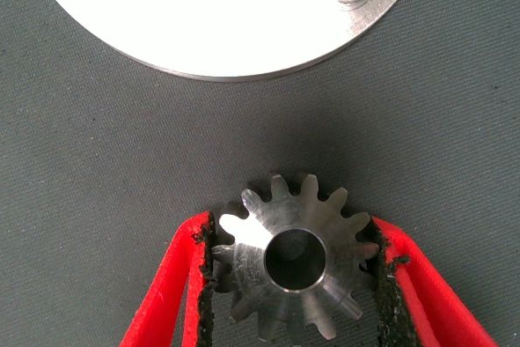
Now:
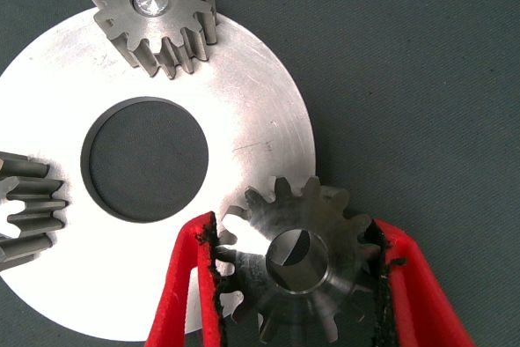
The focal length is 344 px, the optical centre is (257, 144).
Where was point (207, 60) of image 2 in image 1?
out of view
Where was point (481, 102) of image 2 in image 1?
out of view
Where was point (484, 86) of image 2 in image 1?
out of view
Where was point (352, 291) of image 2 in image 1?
on the gripper
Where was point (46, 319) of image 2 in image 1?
[90, 31]
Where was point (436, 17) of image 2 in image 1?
out of view
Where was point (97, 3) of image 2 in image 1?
out of view
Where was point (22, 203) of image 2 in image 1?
out of view
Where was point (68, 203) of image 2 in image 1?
out of view
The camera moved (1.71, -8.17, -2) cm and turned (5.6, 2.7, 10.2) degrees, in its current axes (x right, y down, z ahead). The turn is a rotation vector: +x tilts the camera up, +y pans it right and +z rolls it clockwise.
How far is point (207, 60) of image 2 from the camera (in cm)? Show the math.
In image 1: out of view, so can't triangulate
Estimated depth ≈ 14.0 cm
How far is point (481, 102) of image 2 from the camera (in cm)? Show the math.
In image 1: out of view, so can't triangulate
Estimated depth ≈ 15.5 cm
